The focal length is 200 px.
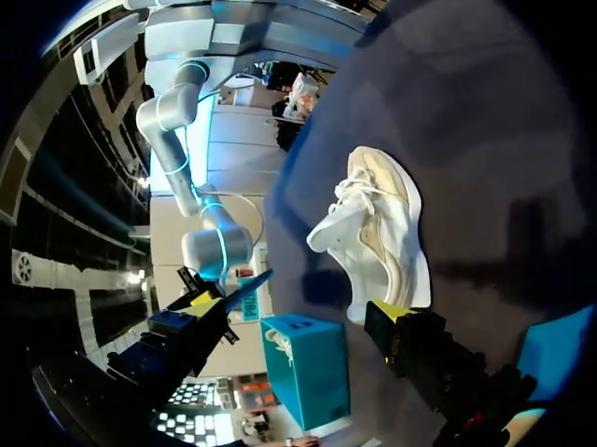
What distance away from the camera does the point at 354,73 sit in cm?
35.3

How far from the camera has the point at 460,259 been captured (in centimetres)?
19.0

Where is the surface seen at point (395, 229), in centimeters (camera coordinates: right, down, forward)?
(12.7, 0.2, 23.0)

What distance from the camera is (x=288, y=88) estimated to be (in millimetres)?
2137

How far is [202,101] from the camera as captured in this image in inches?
60.76

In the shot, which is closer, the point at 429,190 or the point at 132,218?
the point at 429,190

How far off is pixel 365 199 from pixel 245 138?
105.17 inches

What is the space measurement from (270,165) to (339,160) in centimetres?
227.1

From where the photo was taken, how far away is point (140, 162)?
15.463ft

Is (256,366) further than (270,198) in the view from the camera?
Yes

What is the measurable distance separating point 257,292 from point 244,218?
3.096 feet

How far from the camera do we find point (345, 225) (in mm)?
226

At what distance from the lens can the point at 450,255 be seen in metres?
0.206

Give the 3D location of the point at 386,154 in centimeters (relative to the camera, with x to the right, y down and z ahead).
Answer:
(14.8, -12.2, 28.4)

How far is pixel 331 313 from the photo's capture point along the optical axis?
19.19 inches

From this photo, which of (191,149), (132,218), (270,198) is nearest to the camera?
(270,198)

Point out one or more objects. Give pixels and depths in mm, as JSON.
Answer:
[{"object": "shoe", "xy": [383, 237], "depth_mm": 222}]

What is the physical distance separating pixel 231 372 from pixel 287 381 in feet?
6.986
